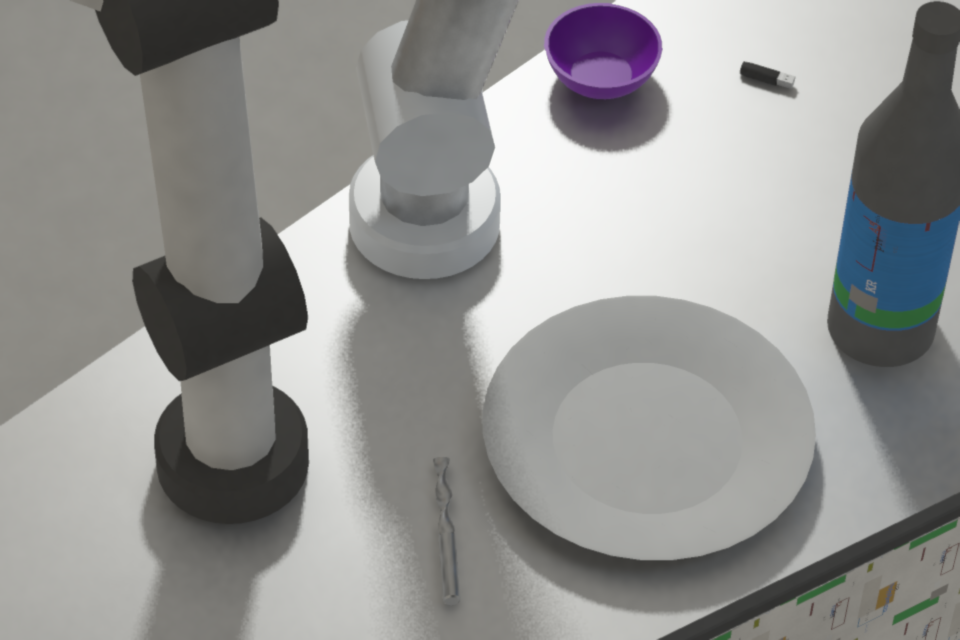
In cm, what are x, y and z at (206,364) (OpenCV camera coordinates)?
(-16.9, 2.7, 183.5)

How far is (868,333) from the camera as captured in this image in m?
2.03

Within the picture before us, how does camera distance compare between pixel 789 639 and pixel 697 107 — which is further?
pixel 697 107

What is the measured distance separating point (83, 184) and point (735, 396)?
1.23 metres

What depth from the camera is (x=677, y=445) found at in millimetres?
2005

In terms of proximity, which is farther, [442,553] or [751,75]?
[751,75]

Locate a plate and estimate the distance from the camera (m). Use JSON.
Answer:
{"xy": [649, 427], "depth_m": 2.014}

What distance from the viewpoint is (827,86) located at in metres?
2.23

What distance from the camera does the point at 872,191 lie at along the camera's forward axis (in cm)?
193.4

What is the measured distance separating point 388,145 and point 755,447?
320 millimetres

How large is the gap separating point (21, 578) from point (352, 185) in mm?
380

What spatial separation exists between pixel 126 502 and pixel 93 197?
1.15 metres

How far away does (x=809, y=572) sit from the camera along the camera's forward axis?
1.39 meters

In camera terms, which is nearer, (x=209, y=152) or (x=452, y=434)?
(x=209, y=152)

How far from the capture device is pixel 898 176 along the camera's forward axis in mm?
1912

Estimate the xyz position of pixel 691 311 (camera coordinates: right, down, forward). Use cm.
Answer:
(14.7, -0.6, 206.1)

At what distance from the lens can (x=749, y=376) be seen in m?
2.03

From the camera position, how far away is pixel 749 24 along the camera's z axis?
2.27 m
